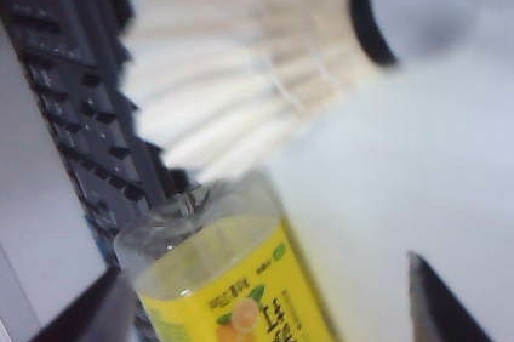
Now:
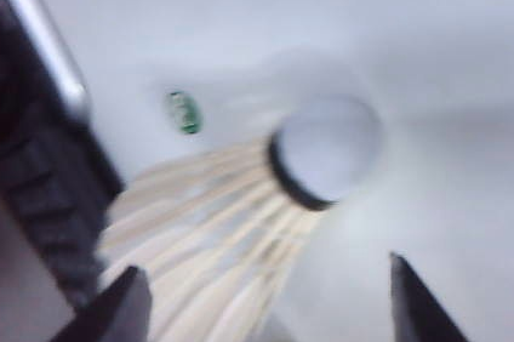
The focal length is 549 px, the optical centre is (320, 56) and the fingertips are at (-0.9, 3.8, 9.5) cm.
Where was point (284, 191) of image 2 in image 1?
[354, 36]
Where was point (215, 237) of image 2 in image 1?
[263, 62]
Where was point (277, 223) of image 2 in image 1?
[333, 66]
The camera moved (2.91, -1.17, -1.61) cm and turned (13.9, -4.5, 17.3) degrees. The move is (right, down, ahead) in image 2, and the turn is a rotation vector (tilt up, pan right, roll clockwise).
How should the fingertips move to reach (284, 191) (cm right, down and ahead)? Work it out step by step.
Same point in image 1: (354, 36)
Lens distortion: small
Corrected for the turn = (354, 36) rotated by (-13.9, 4.5, -17.3) degrees = (411, 153)
Parallax in x = 411 - 284 = 127 px
Pixels from centre = 411 - 320 = 91 px
Depth = (focal length * move right - pixels from centre * move ahead) / parallax = (549 * 2.91 - 91 * (-1.61)) / 127 = (1597.59 - (-146.51)) / 127 = 1744.1 / 127 = 13.7 cm
Right of the camera = (x - centre x) * depth / focal length = (284 - 320) * 13.7 / 549 = -0.9 cm
Down from the camera = (y - centre y) * depth / focal length = (191 - 56) * 13.7 / 549 = 3.4 cm
Offset = (right, down, depth) - fingertips = (-0.9, 3.4, 13.7) - (-0.9, 3.8, 9.5) = (0.0, -0.4, 4.2) cm
Between the fingers? no
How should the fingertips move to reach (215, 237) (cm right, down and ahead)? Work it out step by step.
Same point in image 1: (263, 62)
Lens distortion: small
Corrected for the turn = (263, 62) rotated by (-13.9, 4.5, -17.3) degrees = (330, 207)
Parallax in x = 330 - 215 = 115 px
Pixels from centre = 330 - 320 = 10 px
Depth = (focal length * move right - pixels from centre * move ahead) / parallax = (549 * 2.91 - 10 * (-1.61)) / 115 = (1597.59 - (-16.1)) / 115 = 1613.69 / 115 = 14.0 cm
Right of the camera = (x - centre x) * depth / focal length = (215 - 320) * 14.0 / 549 = -2.7 cm
Down from the camera = (y - centre y) * depth / focal length = (237 - 56) * 14.0 / 549 = 4.6 cm
Offset = (right, down, depth) - fingertips = (-2.7, 4.6, 14.0) - (-0.9, 3.8, 9.5) = (-1.8, 0.8, 4.5) cm
Between the fingers? no
